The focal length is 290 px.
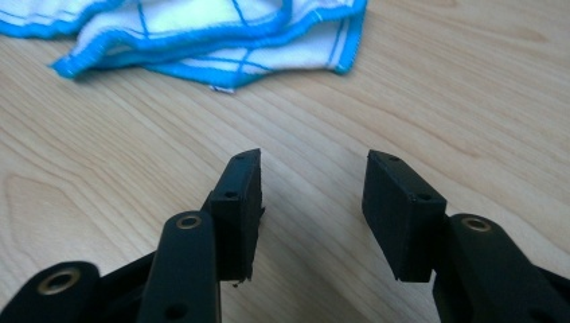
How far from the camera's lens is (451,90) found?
0.142m

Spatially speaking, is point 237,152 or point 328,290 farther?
point 237,152

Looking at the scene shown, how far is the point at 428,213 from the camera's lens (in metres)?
0.067

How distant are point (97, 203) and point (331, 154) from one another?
0.096 metres

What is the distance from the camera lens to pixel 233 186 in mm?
75

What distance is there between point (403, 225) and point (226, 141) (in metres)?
0.082

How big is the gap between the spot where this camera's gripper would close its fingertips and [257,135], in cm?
3.2

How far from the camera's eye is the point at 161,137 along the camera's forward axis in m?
0.128

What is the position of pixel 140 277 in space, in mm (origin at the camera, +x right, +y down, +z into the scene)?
(-32, 26, 64)

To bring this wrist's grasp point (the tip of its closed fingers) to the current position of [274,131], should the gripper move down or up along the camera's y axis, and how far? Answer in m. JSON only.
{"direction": "up", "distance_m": 0.020}

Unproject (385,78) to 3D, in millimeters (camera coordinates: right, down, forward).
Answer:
(50, -41, 145)

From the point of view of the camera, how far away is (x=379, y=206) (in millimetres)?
84

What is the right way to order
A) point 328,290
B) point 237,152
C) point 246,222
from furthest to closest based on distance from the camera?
point 237,152 → point 328,290 → point 246,222

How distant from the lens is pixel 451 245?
2.46 inches

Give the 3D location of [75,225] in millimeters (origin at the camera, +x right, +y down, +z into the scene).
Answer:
(-79, 24, 109)

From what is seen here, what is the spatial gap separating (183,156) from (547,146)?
0.159m

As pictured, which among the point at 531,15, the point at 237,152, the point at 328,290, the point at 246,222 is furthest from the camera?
the point at 531,15

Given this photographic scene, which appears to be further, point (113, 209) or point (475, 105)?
point (475, 105)

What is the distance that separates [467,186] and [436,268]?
64 millimetres

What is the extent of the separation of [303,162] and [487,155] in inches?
3.14

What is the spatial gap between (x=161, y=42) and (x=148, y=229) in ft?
0.273

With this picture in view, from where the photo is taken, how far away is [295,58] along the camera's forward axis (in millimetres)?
140

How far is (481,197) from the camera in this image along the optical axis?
11.6cm

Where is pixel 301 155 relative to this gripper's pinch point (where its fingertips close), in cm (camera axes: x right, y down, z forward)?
(-0.2, -0.9, 1.2)

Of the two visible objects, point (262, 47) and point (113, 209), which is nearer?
point (113, 209)

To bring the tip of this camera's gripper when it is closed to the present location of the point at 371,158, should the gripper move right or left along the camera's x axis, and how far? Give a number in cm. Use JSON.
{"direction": "right", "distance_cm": 1.7}

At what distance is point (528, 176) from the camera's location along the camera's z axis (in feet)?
0.395
